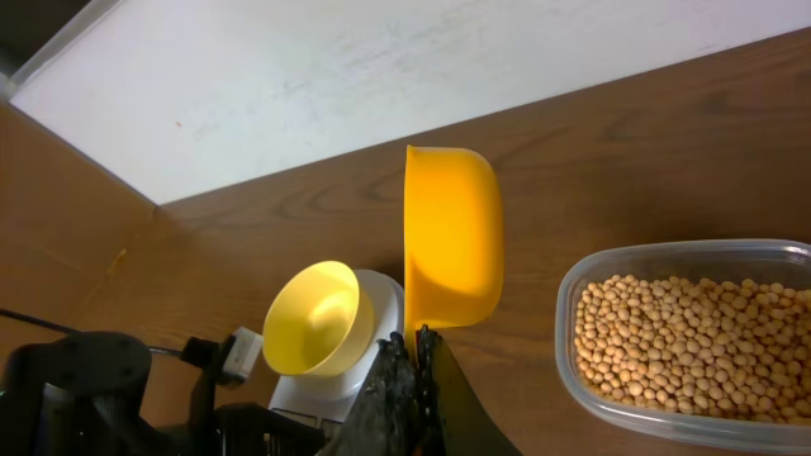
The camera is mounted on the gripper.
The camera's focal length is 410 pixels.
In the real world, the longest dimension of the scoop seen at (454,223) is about 4.7 cm.
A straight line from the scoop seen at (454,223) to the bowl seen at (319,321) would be 37.0 cm long.
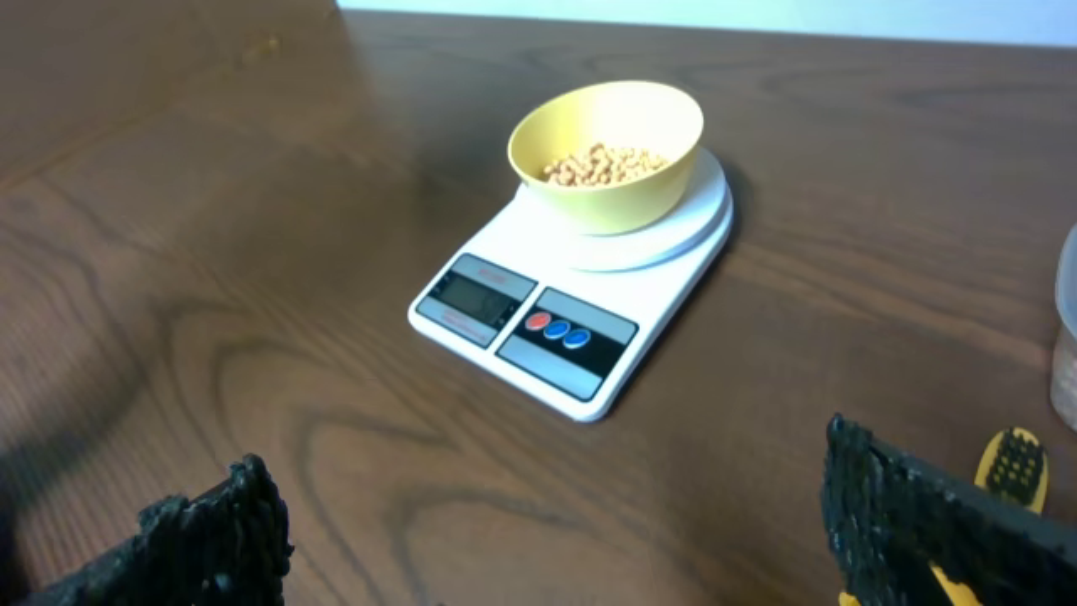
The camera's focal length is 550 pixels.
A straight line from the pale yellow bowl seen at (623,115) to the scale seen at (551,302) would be 14.5 cm long.
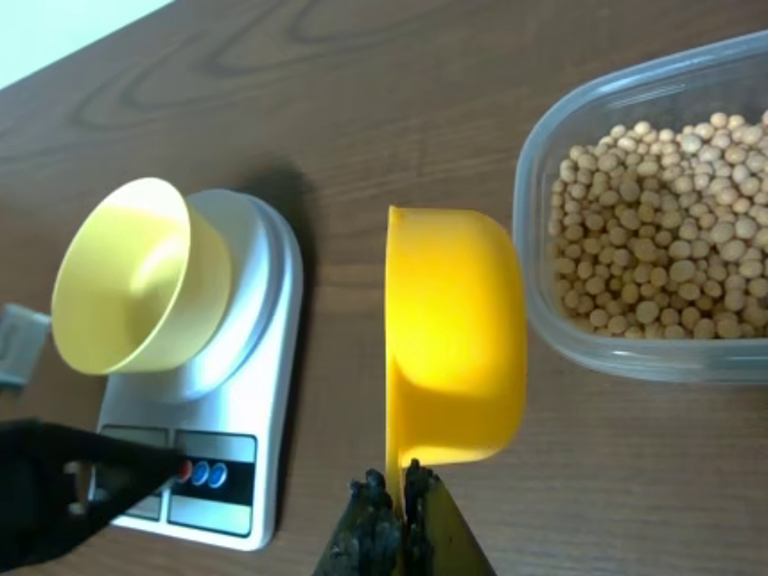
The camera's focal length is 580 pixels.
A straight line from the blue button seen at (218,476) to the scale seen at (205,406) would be 4.3 cm long.
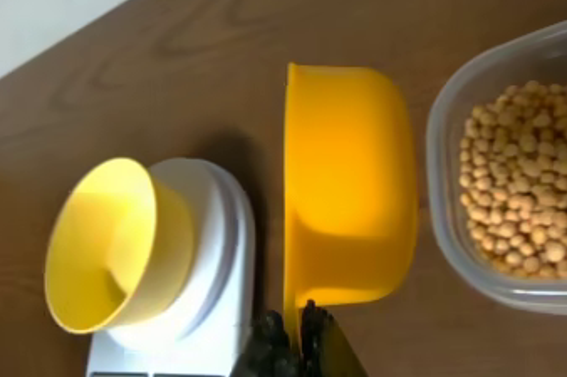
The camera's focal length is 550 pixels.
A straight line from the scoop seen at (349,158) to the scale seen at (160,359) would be 32.0 cm long.
